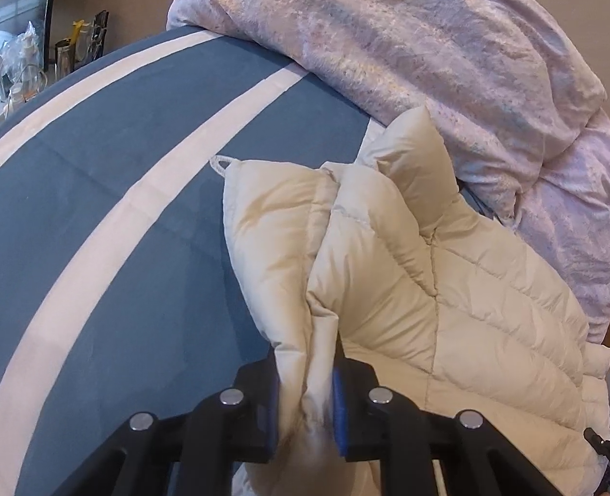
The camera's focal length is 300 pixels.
(1) Estimate the true distance between pixel (x=289, y=425) and pixel (x=134, y=101). Measure in centimetres.
Solution: Around 25.2 cm.
(2) Estimate the true distance between pixel (x=166, y=196) and pixel (x=86, y=68). Measure in centimetres.
Solution: Around 18.8 cm.
(3) Estimate the true distance between pixel (x=363, y=26) and pixel (x=211, y=418). Measure in centimetres.
Solution: Around 40.8 cm.
(4) Let me know the depth of pixel (x=289, y=425). Measure in centimetres.
Solution: Around 8.6 cm.
(5) Is pixel (x=363, y=26) nearer to the point the photo was taken from than pixel (x=171, y=174)? Yes or no?
Solution: No.
(6) Is pixel (x=211, y=418) further away from the camera than pixel (x=166, y=196)? Yes or no?
Solution: No.
(7) Estimate the camera's range to pixel (x=134, y=101). Measure in centimetres.
Solution: Around 19.7 cm.
(8) So is pixel (x=86, y=68) further from the camera than 40 cm, would you say? Yes or no?
Solution: No.
